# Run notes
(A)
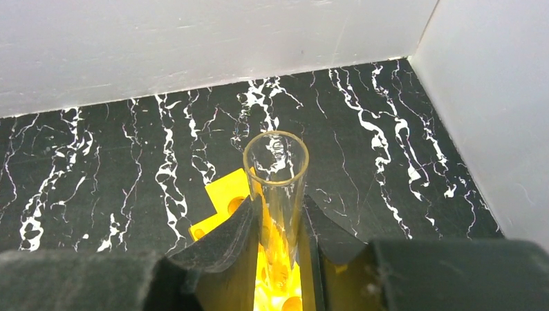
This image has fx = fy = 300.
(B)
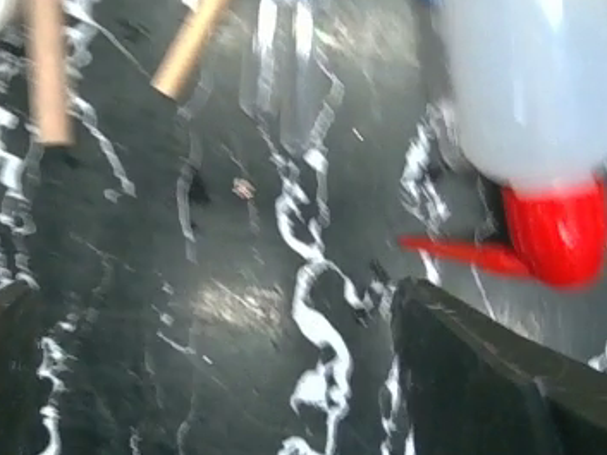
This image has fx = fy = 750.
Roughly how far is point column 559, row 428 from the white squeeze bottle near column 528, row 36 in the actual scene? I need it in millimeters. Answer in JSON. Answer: {"answer_mm": 193}
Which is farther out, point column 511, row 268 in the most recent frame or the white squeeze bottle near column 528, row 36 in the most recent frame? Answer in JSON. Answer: {"answer": "point column 511, row 268 in the most recent frame"}
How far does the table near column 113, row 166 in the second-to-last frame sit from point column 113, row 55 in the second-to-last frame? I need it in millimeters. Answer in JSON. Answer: {"answer_mm": 140}
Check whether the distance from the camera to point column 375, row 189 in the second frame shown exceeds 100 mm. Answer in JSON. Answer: {"answer": true}
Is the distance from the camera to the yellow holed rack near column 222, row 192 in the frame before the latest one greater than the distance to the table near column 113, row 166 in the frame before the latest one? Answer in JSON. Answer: {"answer": false}
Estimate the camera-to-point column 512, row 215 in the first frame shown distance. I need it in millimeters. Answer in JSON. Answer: {"answer_mm": 327}
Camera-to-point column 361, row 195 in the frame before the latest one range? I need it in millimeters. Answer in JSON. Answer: {"answer_mm": 365}
